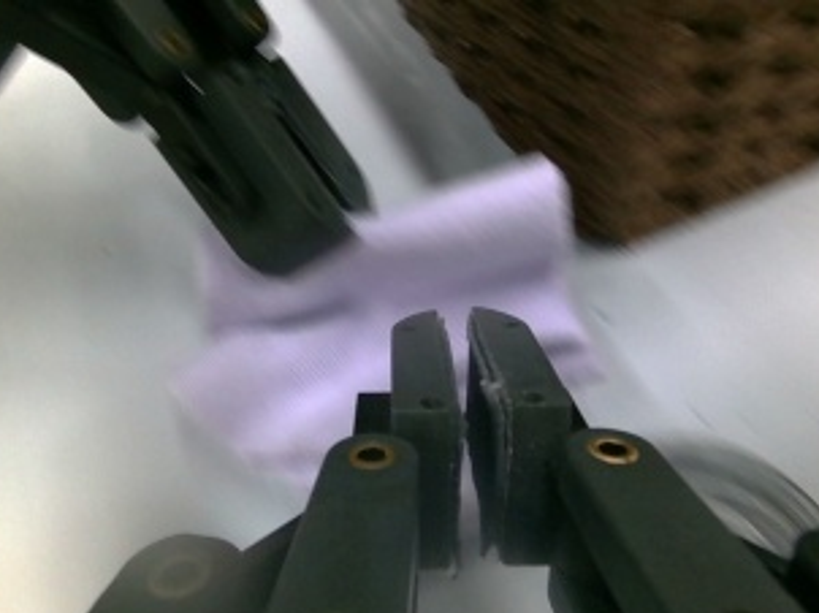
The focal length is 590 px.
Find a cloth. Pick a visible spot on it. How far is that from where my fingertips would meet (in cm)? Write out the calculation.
Where the fingertips would meet: at (449, 370), depth ≈ 11.2 cm
Cloth: at (470, 250), depth ≈ 13.3 cm
Forward = object depth - fingertip depth = 13.3 - 11.2 = 2.1 cm
Right of the fingertips ≈ 0.6 cm
Down from the fingertips ≈ -2.5 cm
Straight-line distance = √(forward² + right² + down²) = √(2.1² + 0.6² + (-2.5)²) = 3.3 cm
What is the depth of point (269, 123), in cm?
10.8
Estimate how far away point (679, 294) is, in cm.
15.9
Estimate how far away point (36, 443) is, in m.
0.156
